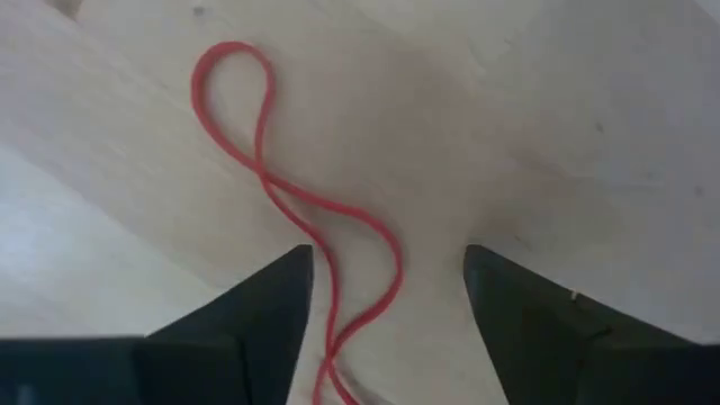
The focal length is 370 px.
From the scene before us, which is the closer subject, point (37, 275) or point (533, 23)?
point (533, 23)

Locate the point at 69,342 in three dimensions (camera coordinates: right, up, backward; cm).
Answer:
(-2.7, -1.3, -3.4)

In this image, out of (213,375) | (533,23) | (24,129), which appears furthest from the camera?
(24,129)

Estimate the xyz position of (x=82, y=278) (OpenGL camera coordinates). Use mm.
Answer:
(-94, -26, -124)

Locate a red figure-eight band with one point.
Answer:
[263,170]

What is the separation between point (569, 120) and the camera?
0.094 meters

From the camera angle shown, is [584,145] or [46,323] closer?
[584,145]

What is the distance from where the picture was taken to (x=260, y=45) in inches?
3.78

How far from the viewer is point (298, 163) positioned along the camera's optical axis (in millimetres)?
104

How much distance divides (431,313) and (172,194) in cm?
8.8

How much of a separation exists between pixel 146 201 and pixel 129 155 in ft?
0.048

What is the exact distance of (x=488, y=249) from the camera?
99 millimetres

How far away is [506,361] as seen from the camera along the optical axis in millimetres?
82

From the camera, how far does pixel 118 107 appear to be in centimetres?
10.5

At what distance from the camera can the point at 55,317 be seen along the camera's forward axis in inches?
5.12

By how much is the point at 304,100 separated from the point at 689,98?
97mm

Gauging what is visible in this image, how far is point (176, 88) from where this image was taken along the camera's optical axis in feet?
0.333

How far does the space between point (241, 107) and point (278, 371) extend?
69 millimetres
